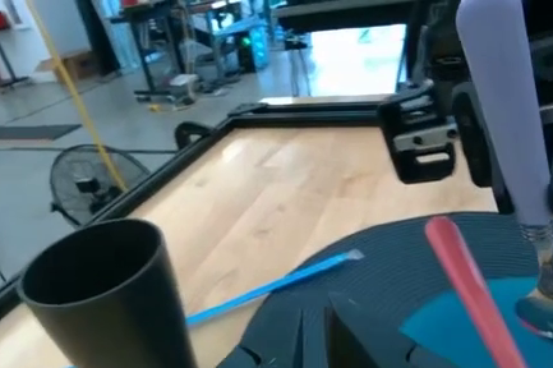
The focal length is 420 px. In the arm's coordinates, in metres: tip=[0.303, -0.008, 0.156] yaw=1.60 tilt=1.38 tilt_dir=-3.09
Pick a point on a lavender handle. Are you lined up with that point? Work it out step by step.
Lavender handle: pixel (508, 102)
Where the gripper would land if lowered vertically: below the picture
Error right in the picture ≈ 0.073 m
Error up in the picture ≈ 0.055 m
Picture right, in the arm's axes = (cos(yaw), sin(yaw)) = (cos(1.60), sin(1.60)) = (-0.029, 1.000)
Picture up, in the arm's axes = (-sin(yaw), cos(yaw)) = (-1.000, -0.029)
Move = error right × picture right + error up × picture up = 0.073 × (-0.029, 1.000) + 0.055 × (-1.000, -0.029) = (-0.057, 0.071) m
Target = tip + move = (0.303, -0.008) + (-0.057, 0.071) = (0.246, 0.063) m
Distance to move = √((-0.057)² + 0.071²) = 0.091 m
Lined up (within 0.02 m)? 0.091 ≥ 0.02, so no
